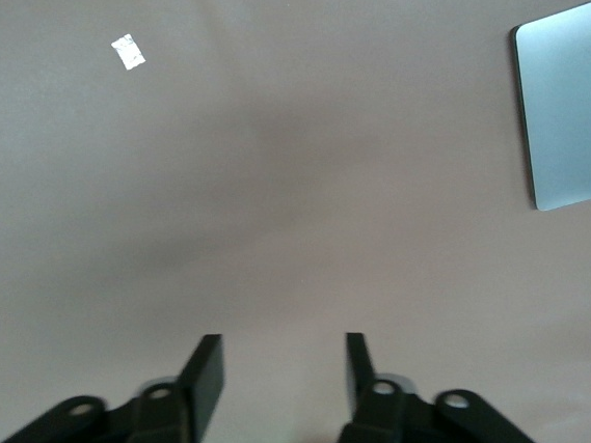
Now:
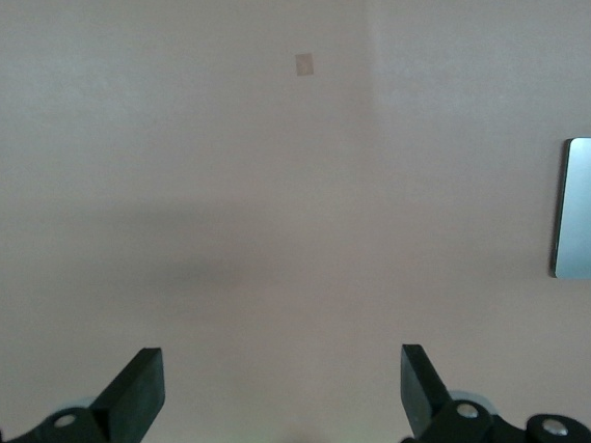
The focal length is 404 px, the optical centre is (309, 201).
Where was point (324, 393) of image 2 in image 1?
[310, 391]
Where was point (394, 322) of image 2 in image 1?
[357, 308]
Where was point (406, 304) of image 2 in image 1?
[365, 287]
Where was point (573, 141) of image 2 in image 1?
[519, 31]
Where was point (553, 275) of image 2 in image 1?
[534, 207]
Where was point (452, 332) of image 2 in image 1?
[428, 301]
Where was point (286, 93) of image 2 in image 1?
[123, 95]
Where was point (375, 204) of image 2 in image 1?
[286, 192]
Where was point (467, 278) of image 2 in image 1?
[427, 240]
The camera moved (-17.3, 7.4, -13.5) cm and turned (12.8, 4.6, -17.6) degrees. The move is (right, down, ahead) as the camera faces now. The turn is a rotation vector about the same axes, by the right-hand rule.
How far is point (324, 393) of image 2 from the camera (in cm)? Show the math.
In image 1: (310, 391)
Lens distortion: small
Without the rotation = (310, 391) rotated by (-12.8, -4.6, 17.6) degrees = (194, 502)
Disparity in x = 194 - 324 = -130 px
Pixels from centre = 194 - 309 = -115 px
Depth = (focal length * move right - pixels from centre * move ahead) / disparity = (404 * (-17.3) - (-115) * (-13.5)) / (-130) = (-6989.2 - 1552.5) / (-130) = -8541.7 / (-130) = 65.7 cm
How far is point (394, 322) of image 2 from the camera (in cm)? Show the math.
In image 1: (357, 308)
Lens distortion: small
Without the rotation = (357, 308) rotated by (-12.8, -4.6, 17.6) degrees = (275, 416)
Disparity in x = 275 - 394 = -119 px
Pixels from centre = 275 - 309 = -34 px
Depth = (focal length * move right - pixels from centre * move ahead) / disparity = (404 * (-17.3) - (-34) * (-13.5)) / (-119) = (-6989.2 - 459) / (-119) = -7448.2 / (-119) = 62.6 cm
